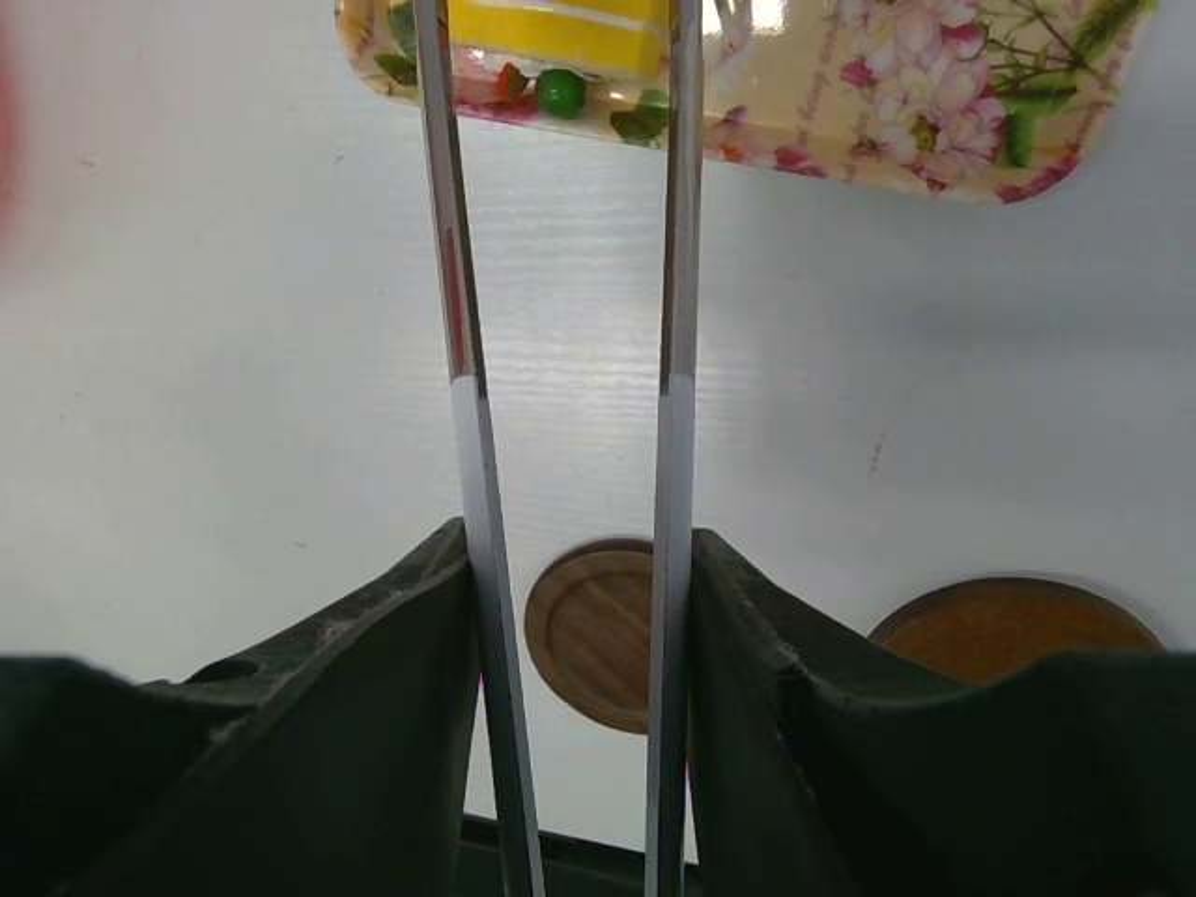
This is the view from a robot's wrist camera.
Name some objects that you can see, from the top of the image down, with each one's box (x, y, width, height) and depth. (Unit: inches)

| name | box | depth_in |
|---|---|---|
| floral tray | [336, 0, 821, 204] | 7.7 |
| red object | [495, 64, 34, 37] | 8.1 |
| green ball | [534, 69, 53, 51] | 8.0 |
| brown round coaster | [525, 538, 127, 196] | 11.4 |
| brown round coaster | [871, 577, 293, 107] | 9.8 |

